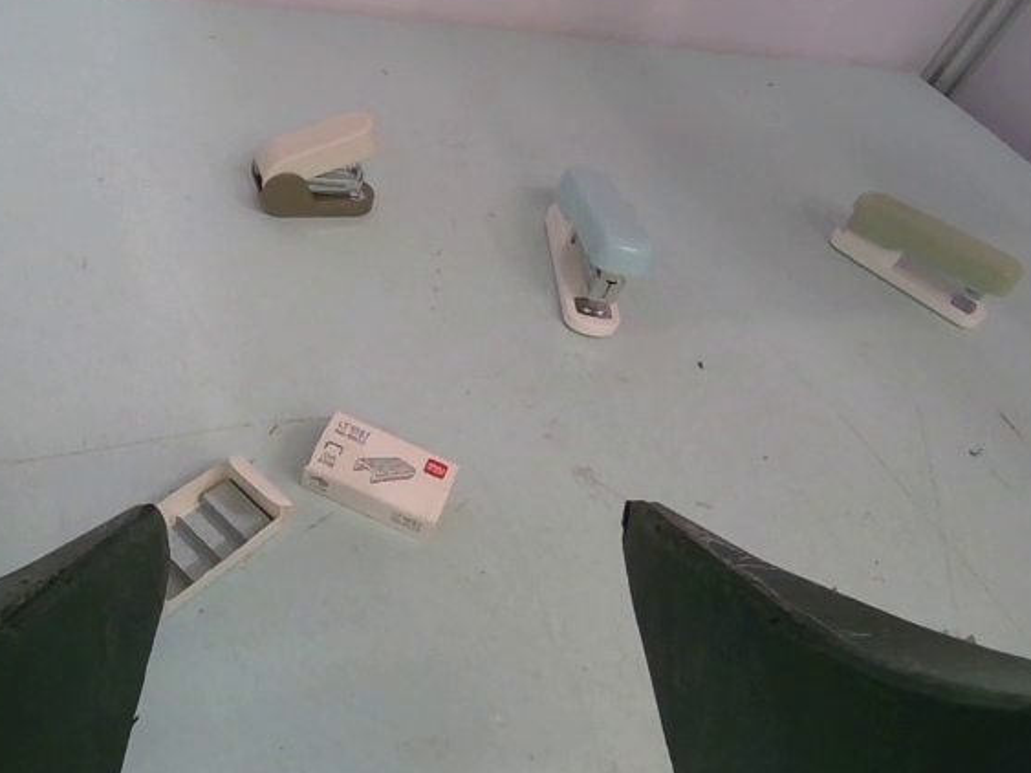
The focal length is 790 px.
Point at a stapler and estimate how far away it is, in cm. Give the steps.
Location: (931, 261)
Edges: (852, 211), (990, 294)
Size in pixels = √((990 - 852)² + (294 - 211)²) = 161 px
Actual size ≈ 9.6 cm
Distance from the camera = focal length × actual size / size in pixels = 790 × 9.6 / 161 = 47.1 cm
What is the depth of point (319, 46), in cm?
55.1
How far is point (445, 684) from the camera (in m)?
0.27
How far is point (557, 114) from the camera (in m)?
0.56
